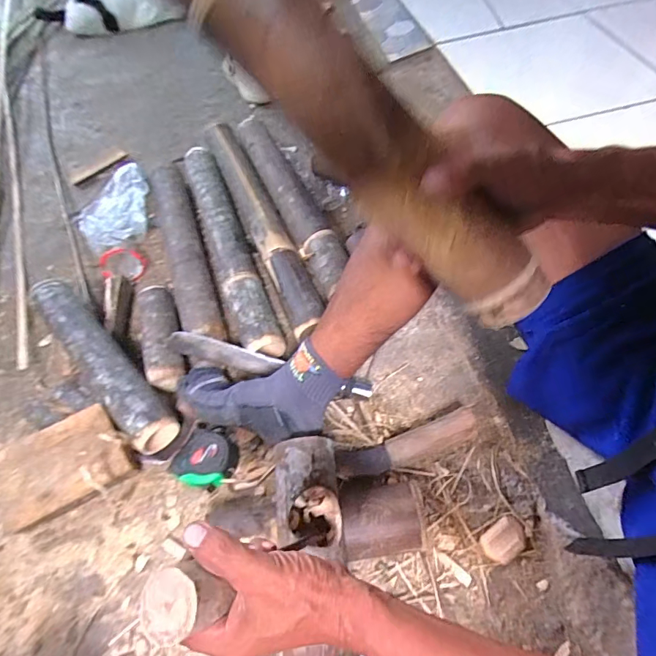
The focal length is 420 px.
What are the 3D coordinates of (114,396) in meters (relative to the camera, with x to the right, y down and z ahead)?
(-0.302, 0.097, 0.593)

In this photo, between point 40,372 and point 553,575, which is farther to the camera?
point 40,372

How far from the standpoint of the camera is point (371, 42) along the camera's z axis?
113.5 cm

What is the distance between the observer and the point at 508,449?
0.589 meters

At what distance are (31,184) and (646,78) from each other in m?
1.619

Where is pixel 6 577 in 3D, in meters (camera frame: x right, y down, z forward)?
(-0.423, 0.329, 0.553)

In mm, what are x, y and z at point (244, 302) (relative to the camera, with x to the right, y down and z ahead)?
(-136, -42, 685)

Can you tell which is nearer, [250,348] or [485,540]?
[485,540]

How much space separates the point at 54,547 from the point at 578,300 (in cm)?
71.1

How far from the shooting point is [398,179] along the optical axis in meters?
0.280

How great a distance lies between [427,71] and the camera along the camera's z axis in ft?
3.540

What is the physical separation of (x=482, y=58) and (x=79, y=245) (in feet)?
3.594

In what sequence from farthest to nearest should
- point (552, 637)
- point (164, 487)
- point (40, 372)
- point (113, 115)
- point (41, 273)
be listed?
point (113, 115) → point (41, 273) → point (40, 372) → point (164, 487) → point (552, 637)

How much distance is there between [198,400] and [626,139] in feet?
4.457

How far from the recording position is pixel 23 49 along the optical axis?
1341mm

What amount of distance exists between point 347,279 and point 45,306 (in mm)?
504

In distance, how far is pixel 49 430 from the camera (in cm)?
59.2

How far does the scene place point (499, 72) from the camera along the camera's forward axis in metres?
1.134

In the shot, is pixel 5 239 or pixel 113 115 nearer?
pixel 5 239

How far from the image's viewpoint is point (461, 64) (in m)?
1.092

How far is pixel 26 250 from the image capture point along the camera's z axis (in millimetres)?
875

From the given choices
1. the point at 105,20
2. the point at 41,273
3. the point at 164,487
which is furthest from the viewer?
the point at 105,20

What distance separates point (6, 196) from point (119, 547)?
0.824m
